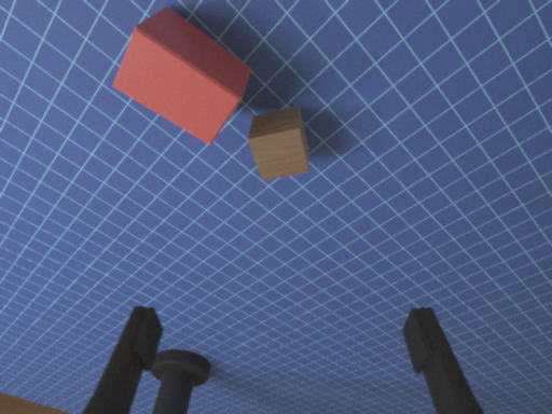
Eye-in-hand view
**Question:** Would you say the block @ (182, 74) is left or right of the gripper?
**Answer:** left

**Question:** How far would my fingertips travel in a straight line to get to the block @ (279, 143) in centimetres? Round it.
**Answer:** approximately 14 cm

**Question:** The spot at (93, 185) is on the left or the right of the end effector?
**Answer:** left

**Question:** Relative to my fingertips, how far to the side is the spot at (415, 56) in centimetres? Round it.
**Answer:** right: 9 cm

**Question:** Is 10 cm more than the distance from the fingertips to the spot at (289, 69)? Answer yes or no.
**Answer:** no

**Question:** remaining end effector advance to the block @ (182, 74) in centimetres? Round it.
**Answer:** approximately 12 cm

